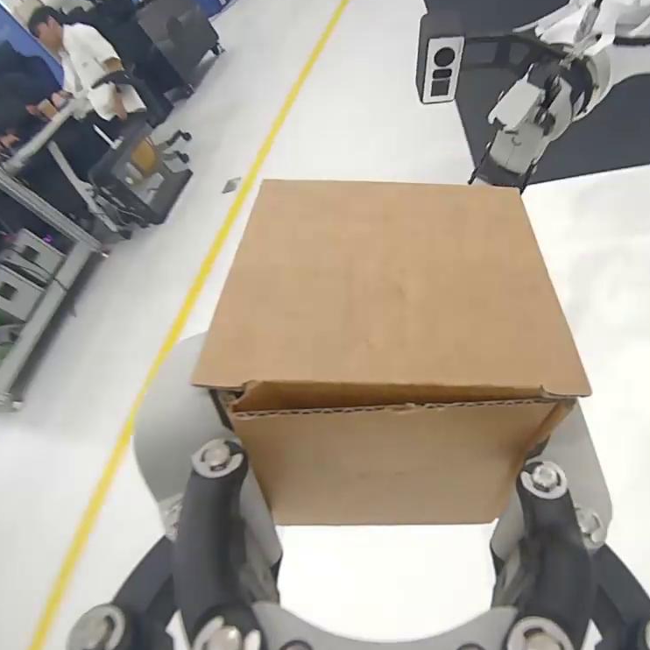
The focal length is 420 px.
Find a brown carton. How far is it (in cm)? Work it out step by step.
Position in the image: (391, 350)
Edges: (201, 352), (576, 352)
Apparent size = 576 − 201 = 375 px
True size ≈ 8.3 cm
Depth = focal length × true size / apparent size = 420 × 8.3 / 375 = 9.3 cm
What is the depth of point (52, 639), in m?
1.507
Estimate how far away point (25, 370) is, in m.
2.616
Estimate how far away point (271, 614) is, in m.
0.066
